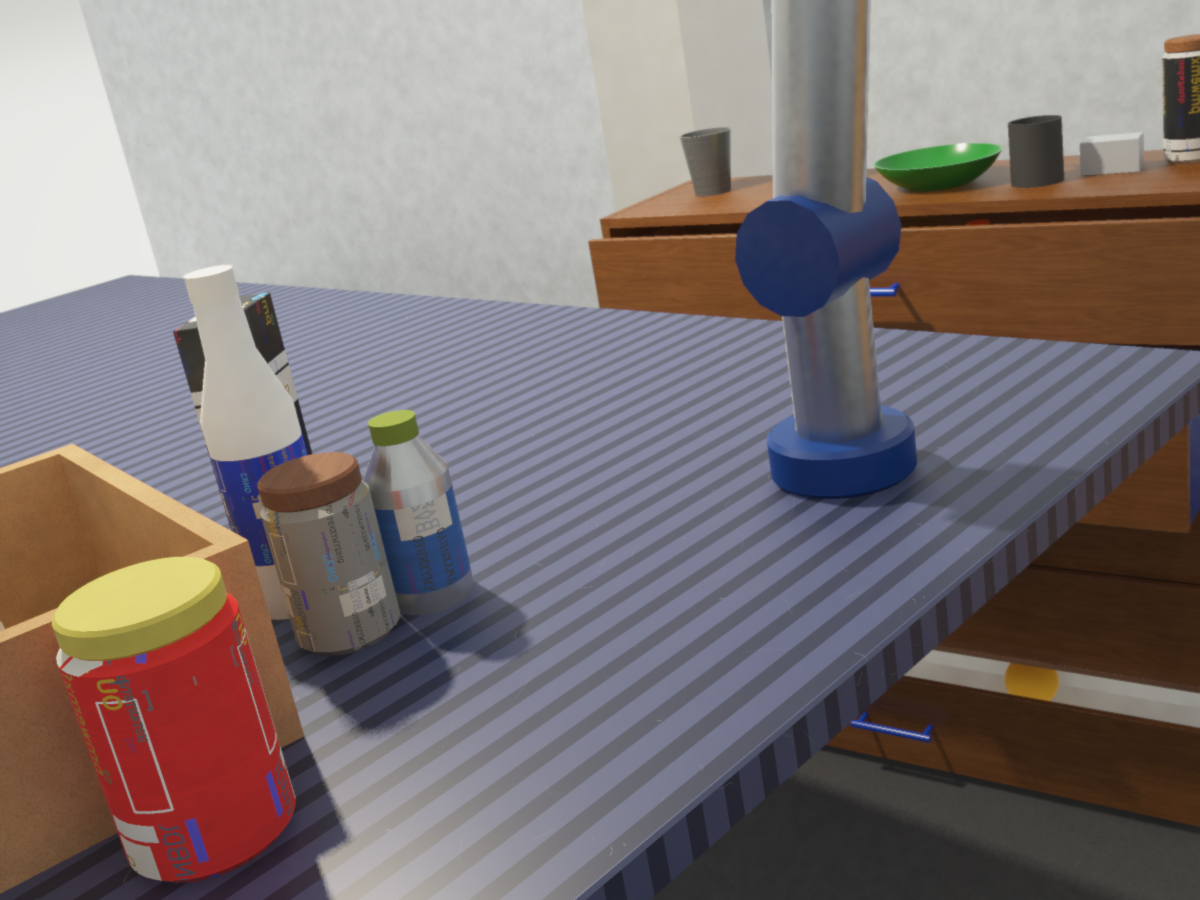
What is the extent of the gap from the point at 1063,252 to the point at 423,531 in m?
1.02

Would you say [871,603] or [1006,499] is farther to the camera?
[1006,499]

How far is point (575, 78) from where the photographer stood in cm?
428.8

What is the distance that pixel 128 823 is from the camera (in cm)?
58.4

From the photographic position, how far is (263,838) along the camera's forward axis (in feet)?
1.97

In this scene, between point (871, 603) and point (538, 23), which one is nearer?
point (871, 603)

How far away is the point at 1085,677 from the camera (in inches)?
79.27

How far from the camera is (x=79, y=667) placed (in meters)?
0.56

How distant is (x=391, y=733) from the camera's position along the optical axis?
2.263ft

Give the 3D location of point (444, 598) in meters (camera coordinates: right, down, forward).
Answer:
(-0.100, 0.096, 0.818)

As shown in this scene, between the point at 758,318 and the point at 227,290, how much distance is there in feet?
3.63

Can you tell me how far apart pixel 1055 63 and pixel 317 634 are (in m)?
3.20

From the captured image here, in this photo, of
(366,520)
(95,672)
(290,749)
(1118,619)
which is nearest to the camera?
(95,672)

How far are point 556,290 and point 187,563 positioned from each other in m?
4.13

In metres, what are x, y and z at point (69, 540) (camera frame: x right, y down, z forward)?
(-0.370, 0.063, 0.888)

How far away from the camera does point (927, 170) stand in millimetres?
1689

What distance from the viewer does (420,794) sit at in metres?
0.63
